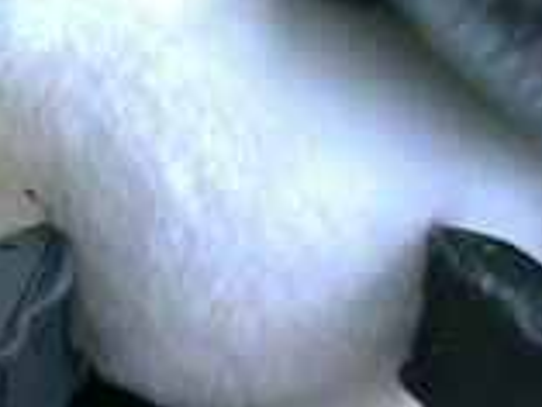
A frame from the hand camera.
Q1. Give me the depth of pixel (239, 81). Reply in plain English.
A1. It's roughly 10.3 cm from the lens.

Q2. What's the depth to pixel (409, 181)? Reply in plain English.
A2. It's 10.8 cm away.

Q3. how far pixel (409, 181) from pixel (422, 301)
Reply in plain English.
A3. That's roughly 1.8 cm.

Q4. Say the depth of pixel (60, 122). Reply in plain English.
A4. I'd say 10.5 cm.

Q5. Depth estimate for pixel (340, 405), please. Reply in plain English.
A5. The camera is 11.2 cm from pixel (340, 405).

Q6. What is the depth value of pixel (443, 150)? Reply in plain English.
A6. I'd say 10.9 cm.

